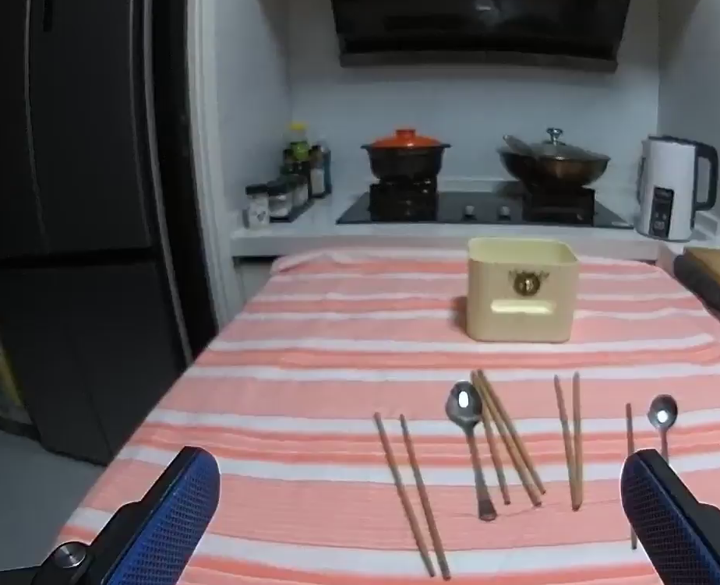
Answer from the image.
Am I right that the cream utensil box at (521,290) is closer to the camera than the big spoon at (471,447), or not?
no
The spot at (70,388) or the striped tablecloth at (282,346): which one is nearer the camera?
Of the spot at (70,388) and the striped tablecloth at (282,346), the lower depth value goes to the striped tablecloth at (282,346).
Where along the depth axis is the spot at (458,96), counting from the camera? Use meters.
From the look of it, the spot at (458,96) is 1.48 m from the camera.
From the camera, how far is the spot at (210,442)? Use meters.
The estimated depth of the spot at (210,442) from the camera is 0.52 m.
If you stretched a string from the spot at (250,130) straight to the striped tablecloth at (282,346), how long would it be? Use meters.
The direct distance between the spot at (250,130) and the striped tablecloth at (282,346) works out to 0.78 m.
